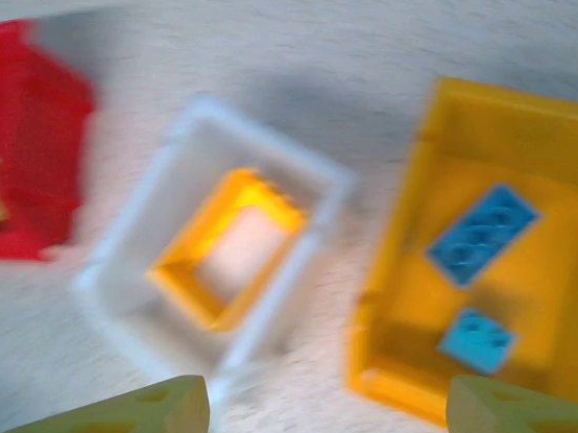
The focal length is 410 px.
Suppose a camera move to centre the yellow bin at [568, 284] is too small. Which side of centre will the yellow bin at [568, 284] still be on, left or right?
Options: left | right
right

When listing objects in order starting from the image's right edge, does the small blue brick at [476, 339] come after or before the gripper?
Options: after | before
before

